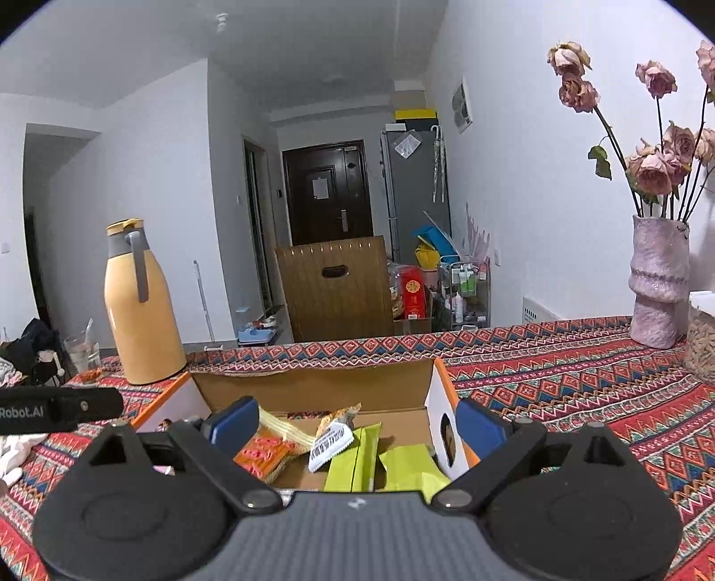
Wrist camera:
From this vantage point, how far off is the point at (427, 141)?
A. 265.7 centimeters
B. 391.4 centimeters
A
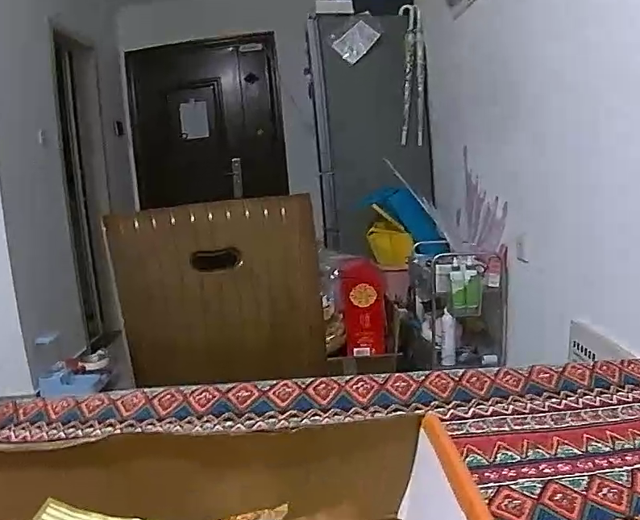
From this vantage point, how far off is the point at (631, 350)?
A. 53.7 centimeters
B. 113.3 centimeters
B
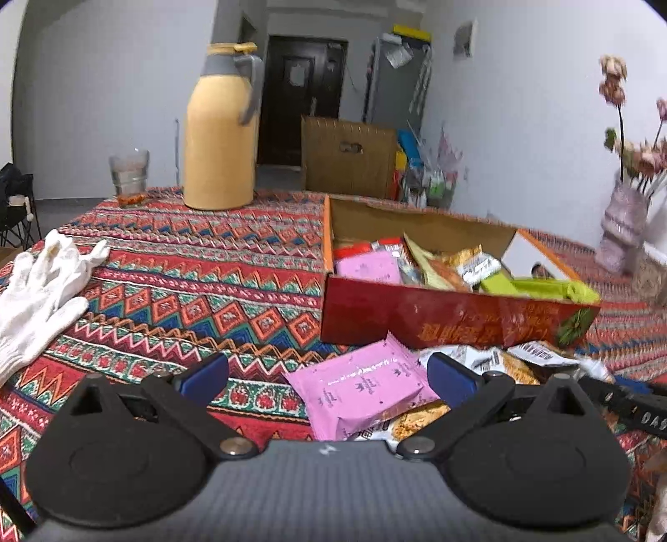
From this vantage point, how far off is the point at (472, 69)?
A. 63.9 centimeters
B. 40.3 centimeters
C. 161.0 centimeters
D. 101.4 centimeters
C
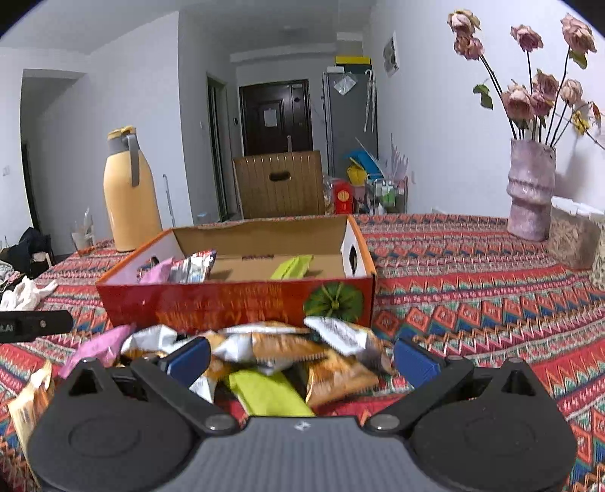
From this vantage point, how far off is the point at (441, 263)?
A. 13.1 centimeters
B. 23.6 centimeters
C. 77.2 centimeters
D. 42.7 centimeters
D
